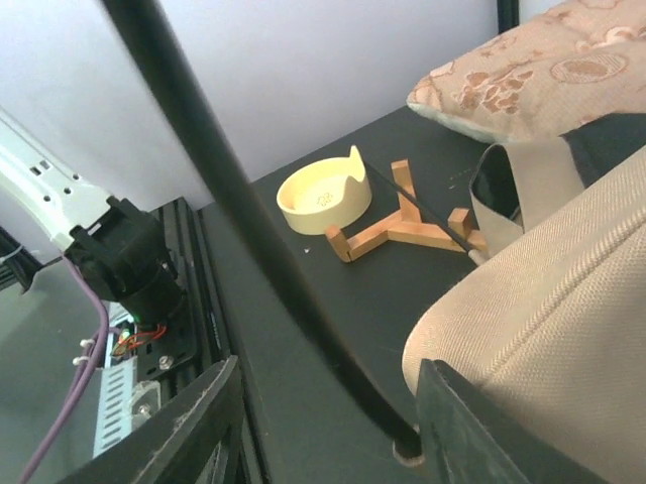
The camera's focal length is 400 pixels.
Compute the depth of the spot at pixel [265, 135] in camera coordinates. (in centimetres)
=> 73.5 cm
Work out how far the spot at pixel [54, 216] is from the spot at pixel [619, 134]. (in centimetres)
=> 48.5 cm
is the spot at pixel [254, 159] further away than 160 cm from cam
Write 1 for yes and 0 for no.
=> 0
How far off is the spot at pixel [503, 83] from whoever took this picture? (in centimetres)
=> 46.1 cm
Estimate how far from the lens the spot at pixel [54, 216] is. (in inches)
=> 14.4 in
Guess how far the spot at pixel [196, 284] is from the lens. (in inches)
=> 20.1 in
